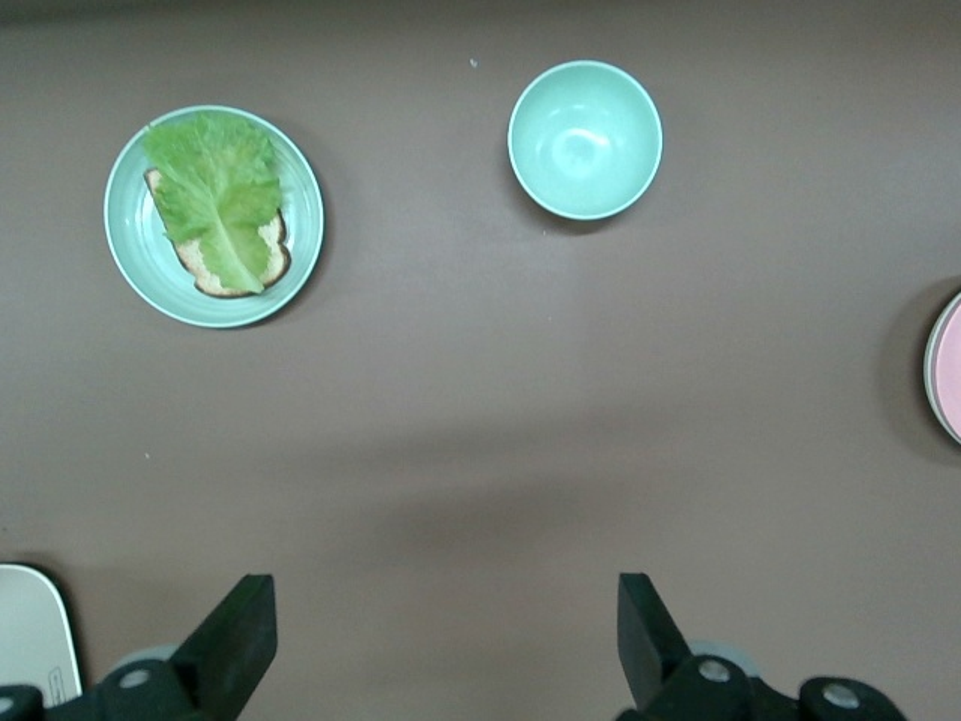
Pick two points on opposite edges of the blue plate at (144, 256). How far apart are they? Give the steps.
Actual size ≈ 20.5 cm
Edges: (104, 216), (323, 216)
Size in the image = 323 - 104 = 219 px
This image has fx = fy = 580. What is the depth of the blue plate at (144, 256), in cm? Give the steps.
Distance from the camera = focal length · actual size / size in the image = 580 · 20.5 / 219 = 54.3 cm
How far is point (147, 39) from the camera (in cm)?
53.7
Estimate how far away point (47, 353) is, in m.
0.561
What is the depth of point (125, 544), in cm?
57.8
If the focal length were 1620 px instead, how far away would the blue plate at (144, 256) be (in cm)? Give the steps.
Distance from the camera = focal length · actual size / size in the image = 1620 · 20.5 / 219 = 151.6 cm
